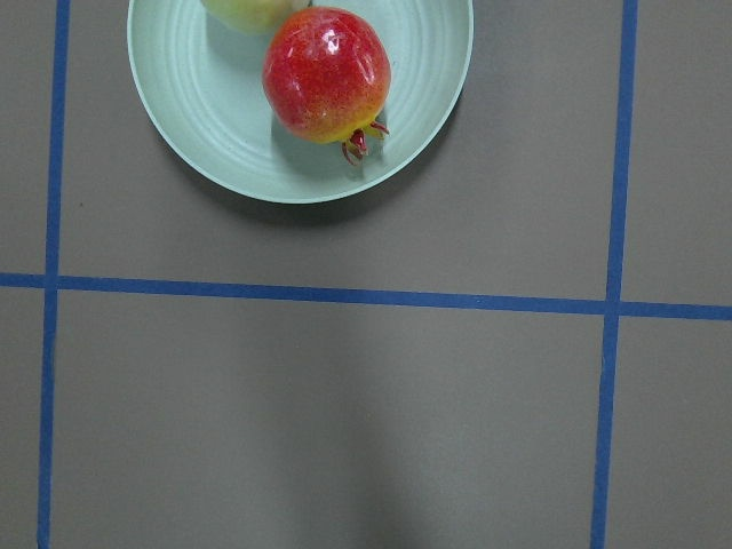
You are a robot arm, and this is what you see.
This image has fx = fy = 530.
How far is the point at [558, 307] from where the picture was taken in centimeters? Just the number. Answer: 37.2
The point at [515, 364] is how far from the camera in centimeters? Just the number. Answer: 37.5
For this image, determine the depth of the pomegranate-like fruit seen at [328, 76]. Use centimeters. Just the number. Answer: 30.4
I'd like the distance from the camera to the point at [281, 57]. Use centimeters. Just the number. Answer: 30.8
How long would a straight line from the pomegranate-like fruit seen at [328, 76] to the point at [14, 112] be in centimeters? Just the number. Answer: 25.1
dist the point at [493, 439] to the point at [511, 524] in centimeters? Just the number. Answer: 6.3
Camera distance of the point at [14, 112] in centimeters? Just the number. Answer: 38.6
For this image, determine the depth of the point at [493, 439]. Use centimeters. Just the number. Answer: 37.8
